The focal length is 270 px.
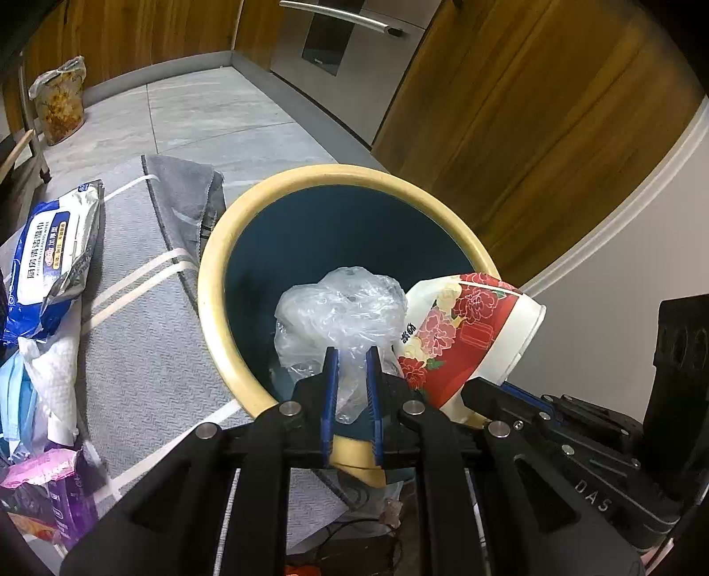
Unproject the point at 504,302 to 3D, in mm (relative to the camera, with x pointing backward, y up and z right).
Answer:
(-131, -6, 83)

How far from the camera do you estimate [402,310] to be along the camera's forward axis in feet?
0.48

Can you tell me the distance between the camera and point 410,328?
6.41 inches

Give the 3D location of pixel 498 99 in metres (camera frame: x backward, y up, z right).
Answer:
(-0.303, 0.300, 0.231)

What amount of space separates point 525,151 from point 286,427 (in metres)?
0.46

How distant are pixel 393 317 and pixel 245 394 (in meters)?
0.09

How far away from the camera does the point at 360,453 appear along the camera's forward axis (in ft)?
0.43

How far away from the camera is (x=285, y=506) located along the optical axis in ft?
0.15

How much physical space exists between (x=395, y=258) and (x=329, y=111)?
1.768 ft

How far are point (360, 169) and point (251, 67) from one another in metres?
1.07

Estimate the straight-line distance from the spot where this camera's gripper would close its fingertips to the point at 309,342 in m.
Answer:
0.02

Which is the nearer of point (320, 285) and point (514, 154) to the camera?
point (320, 285)

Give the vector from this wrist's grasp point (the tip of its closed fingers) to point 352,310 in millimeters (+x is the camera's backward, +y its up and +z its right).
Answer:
(-7, 25, 1)

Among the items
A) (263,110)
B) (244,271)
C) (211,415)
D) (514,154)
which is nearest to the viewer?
(211,415)

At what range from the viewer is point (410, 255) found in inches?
12.12

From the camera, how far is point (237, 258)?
0.624 ft

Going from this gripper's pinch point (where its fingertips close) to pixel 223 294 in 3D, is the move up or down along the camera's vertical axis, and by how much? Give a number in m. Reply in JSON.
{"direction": "up", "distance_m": 0.032}

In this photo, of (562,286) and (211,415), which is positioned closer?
(211,415)

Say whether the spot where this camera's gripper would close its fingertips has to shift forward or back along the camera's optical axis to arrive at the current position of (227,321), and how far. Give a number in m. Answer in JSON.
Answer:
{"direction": "forward", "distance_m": 0.022}

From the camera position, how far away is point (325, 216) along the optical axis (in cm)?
27.4

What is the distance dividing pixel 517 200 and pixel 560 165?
0.334 feet

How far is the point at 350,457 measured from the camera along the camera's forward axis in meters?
0.13

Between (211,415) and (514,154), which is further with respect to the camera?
(514,154)

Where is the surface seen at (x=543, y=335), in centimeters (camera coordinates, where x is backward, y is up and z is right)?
(-31.2, -6.3, 27.2)

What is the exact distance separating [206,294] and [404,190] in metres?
0.21

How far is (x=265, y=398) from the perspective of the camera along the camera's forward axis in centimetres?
13.2

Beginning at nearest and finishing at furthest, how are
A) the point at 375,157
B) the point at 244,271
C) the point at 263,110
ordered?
the point at 244,271, the point at 375,157, the point at 263,110
